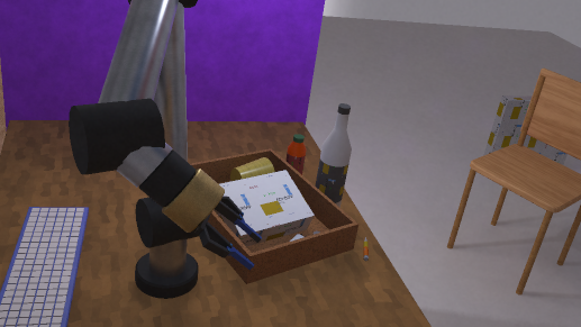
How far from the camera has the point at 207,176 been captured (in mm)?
913

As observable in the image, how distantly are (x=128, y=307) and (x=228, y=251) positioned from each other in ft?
1.503

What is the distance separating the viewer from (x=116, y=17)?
1.782 metres

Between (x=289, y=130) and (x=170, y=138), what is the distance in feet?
2.963

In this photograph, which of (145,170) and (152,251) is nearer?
(145,170)

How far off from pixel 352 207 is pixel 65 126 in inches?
34.73

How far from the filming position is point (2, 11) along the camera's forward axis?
5.575 feet

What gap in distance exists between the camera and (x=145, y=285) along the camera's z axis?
126.9 cm

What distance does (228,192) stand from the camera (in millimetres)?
1474

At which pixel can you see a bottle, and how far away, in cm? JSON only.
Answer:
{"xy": [335, 159], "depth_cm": 153.8}

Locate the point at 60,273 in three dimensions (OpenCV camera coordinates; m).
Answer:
(-0.463, 0.221, 1.282)

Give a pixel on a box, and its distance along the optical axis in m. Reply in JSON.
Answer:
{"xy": [268, 206], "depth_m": 1.484}

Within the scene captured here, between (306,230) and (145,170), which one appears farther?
(306,230)

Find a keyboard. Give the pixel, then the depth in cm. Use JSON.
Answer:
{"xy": [38, 282], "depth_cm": 125.7}

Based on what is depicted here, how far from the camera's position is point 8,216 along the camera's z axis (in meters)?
1.453

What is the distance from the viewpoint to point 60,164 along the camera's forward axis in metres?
1.675

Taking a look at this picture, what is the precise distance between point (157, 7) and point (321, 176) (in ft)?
2.292

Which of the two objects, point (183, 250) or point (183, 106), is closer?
point (183, 106)

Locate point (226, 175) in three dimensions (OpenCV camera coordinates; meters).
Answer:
(-0.174, 0.033, 1.694)

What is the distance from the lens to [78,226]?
56.13 inches
